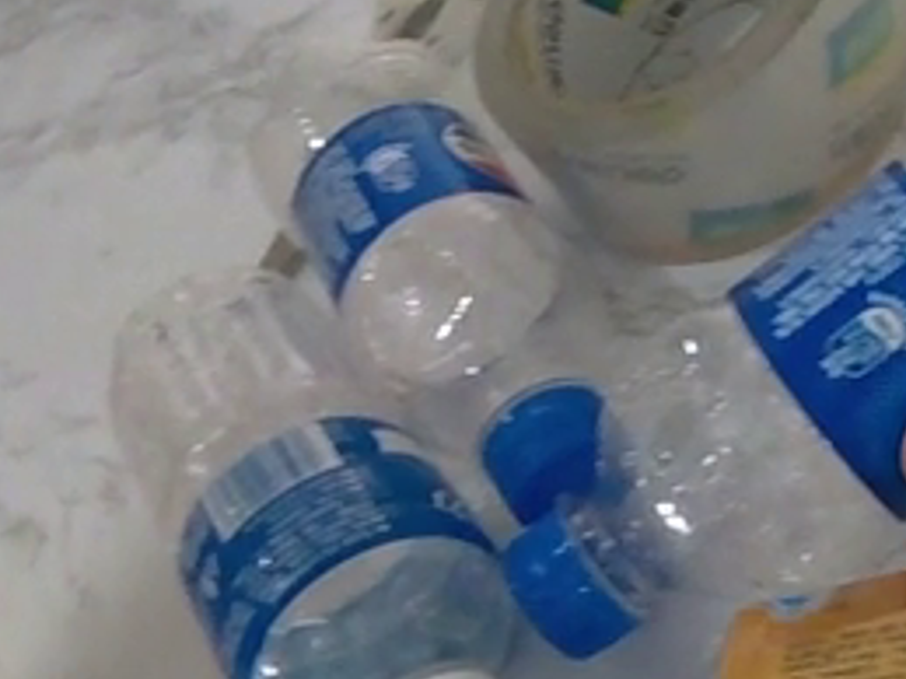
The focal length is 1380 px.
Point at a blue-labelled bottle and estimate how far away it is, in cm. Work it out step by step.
Position in the image: (341, 575)
Endpoints: (200, 621), (460, 500)
Apparent size = sqrt((460 - 200)^2 + (621 - 500)^2) = 287 px
Actual size: about 6.0 cm
Depth = focal length * actual size / apparent size = 1380 * 6.0 / 287 = 28.9 cm
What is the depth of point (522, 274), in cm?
31.5
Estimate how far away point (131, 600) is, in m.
0.390
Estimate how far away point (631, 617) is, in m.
0.276
